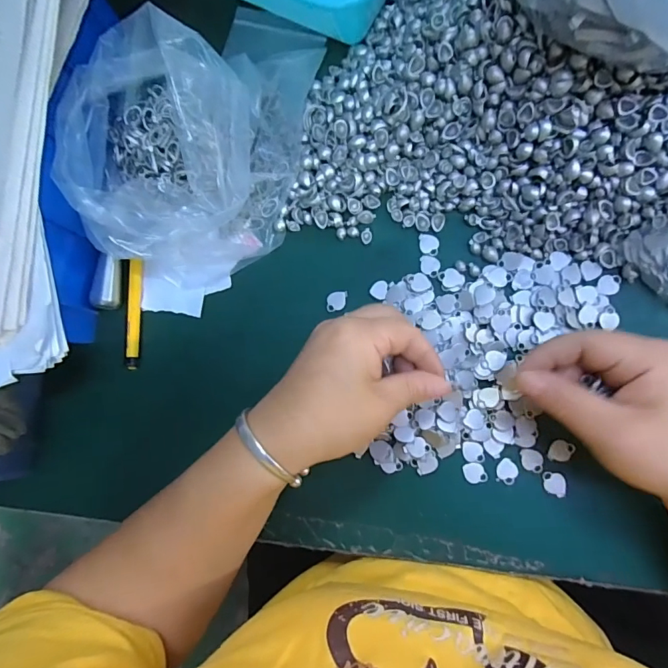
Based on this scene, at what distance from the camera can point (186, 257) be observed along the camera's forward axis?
0.338m

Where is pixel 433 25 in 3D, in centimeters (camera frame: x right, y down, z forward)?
(6.6, -20.3, 30.5)

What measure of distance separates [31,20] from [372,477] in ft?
1.110

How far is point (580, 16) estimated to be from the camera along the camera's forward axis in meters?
0.247

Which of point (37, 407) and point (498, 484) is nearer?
point (498, 484)

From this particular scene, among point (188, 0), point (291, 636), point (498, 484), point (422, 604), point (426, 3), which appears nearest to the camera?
point (291, 636)

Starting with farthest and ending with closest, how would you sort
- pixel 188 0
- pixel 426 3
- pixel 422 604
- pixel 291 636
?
pixel 188 0, pixel 426 3, pixel 422 604, pixel 291 636

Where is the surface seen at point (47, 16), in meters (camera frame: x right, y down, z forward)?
(-0.161, -0.178, 0.264)

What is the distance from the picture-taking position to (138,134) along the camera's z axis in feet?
1.100

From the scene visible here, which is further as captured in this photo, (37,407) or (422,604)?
(37,407)

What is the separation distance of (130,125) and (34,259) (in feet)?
0.444

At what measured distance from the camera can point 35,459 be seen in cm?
35.1

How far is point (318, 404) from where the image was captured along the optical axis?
0.732 feet

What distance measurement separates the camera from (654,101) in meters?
0.270

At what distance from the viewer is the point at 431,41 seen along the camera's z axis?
0.309m

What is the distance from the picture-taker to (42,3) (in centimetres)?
26.2

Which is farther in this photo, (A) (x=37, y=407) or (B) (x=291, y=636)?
(A) (x=37, y=407)

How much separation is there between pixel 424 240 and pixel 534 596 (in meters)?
0.252

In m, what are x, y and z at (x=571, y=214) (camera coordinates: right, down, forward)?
(0.158, -0.079, 0.298)

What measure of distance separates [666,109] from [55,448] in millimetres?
484

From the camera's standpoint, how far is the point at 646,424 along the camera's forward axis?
213mm

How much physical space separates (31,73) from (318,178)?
176 millimetres

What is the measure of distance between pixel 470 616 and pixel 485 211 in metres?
0.252
